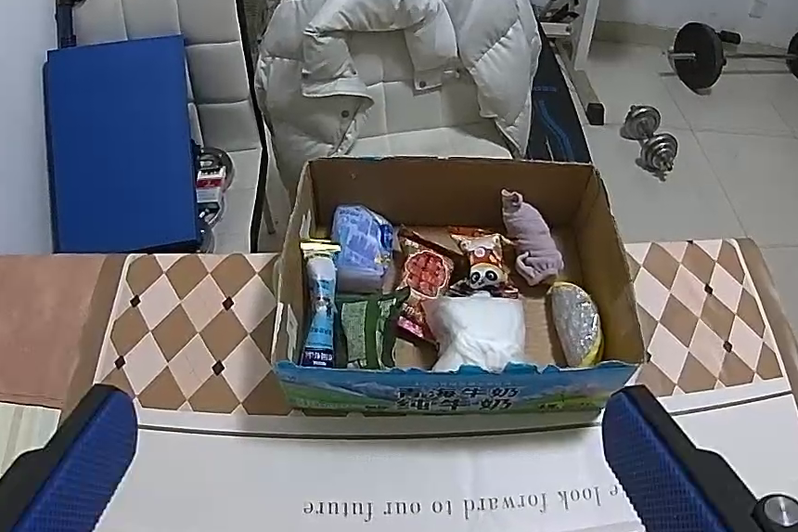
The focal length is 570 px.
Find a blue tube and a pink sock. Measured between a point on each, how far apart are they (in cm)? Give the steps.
Blue tube: pixel (321, 311), depth ≈ 56.1 cm
Pink sock: pixel (532, 237), depth ≈ 61.1 cm
Difference in the image plane ≈ 23.8 cm
Depth difference = 61.1 − 56.1 = 5.0 cm
Straight-line distance = √(difference in the image plane² + depth difference²) = √(23.8² + 5.0²) = 24.3 cm
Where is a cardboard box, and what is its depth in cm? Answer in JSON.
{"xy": [611, 232], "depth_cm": 55.1}
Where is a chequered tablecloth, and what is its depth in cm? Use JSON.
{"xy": [196, 325], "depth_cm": 61.0}
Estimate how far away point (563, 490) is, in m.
0.48
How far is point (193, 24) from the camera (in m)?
1.05
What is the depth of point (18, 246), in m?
0.89
